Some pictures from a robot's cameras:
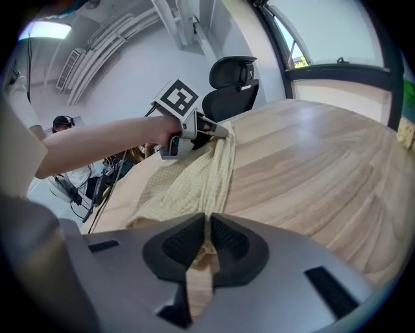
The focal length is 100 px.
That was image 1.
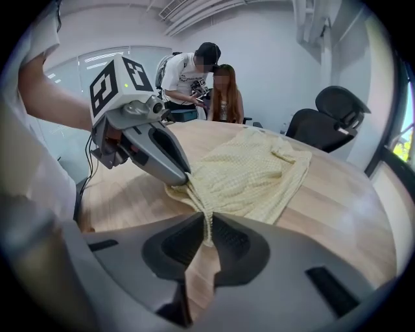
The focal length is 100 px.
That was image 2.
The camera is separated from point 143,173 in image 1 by 38.0 cm.
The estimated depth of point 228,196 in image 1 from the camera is 13.5 cm.
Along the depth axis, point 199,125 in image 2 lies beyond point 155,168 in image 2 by 43.9 cm.
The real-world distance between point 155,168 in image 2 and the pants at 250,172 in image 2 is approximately 15.5 cm.
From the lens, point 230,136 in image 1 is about 26.5 cm away.
